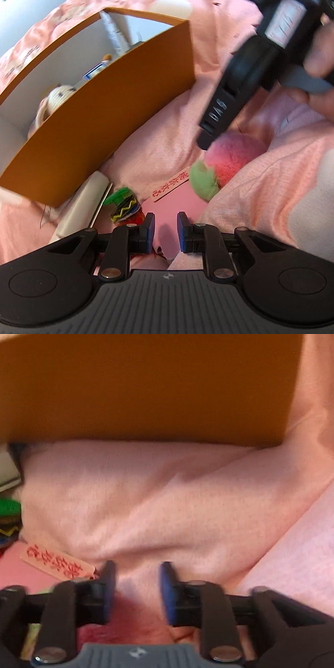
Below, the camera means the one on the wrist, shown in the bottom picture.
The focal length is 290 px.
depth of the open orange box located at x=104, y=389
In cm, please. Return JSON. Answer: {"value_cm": 14.6}
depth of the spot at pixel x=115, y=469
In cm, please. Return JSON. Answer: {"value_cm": 19.6}
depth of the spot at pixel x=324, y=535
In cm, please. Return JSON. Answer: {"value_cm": 12.4}
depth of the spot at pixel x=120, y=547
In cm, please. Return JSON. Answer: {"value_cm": 18.1}
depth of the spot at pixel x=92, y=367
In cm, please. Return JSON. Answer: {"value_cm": 12.8}
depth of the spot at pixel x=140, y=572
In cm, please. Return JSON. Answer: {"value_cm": 17.6}
